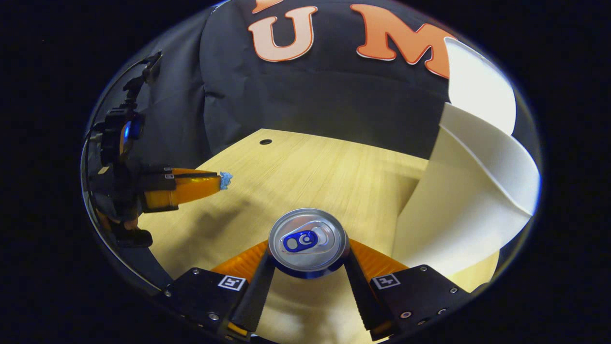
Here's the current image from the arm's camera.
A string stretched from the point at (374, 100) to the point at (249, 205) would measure 528 mm.
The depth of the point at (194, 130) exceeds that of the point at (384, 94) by 108 mm.
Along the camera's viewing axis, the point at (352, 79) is 409 mm out.
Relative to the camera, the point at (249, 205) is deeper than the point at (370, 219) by 55 mm.
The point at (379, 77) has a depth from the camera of 357 mm.
